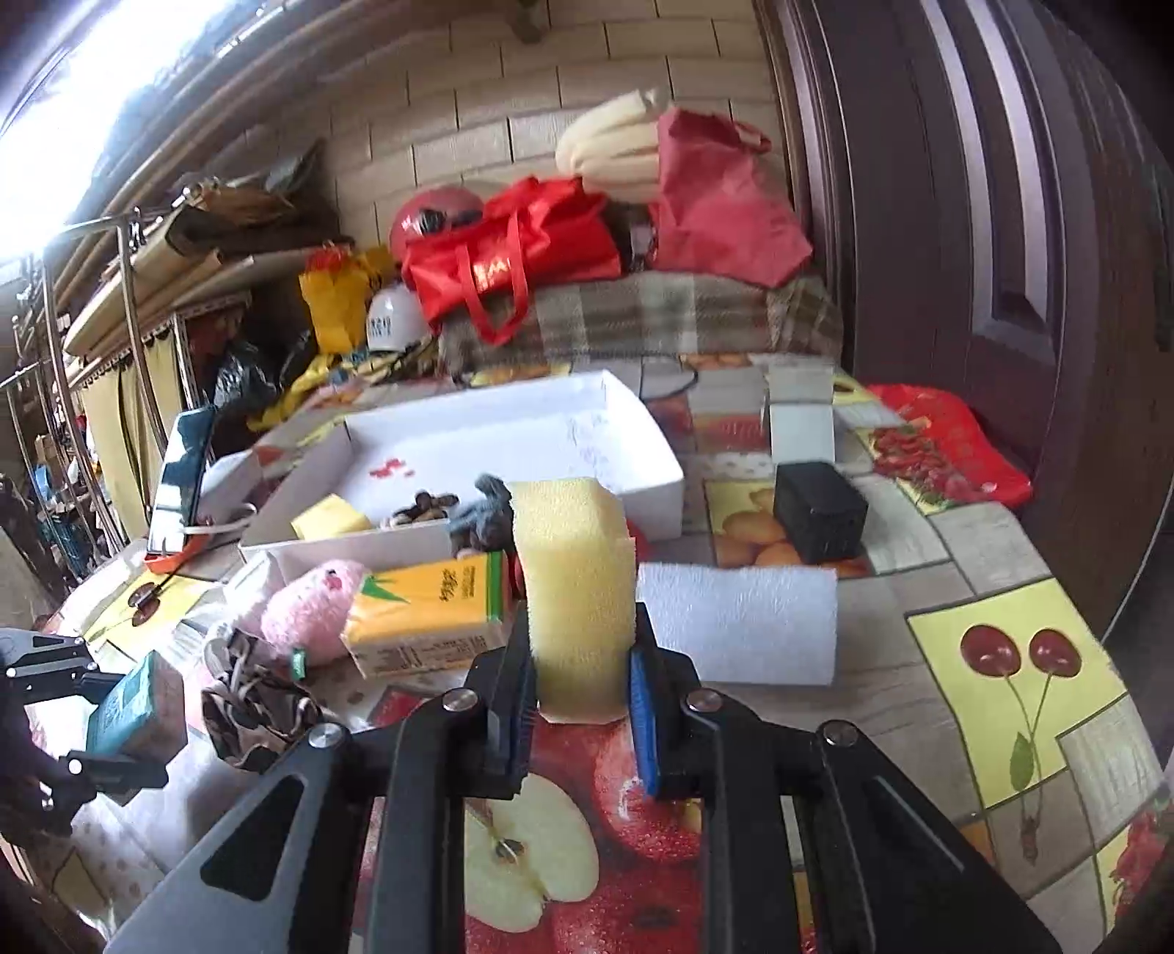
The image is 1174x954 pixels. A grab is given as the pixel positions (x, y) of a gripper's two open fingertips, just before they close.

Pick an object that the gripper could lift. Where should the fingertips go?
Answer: [[759, 518], [883, 545]]

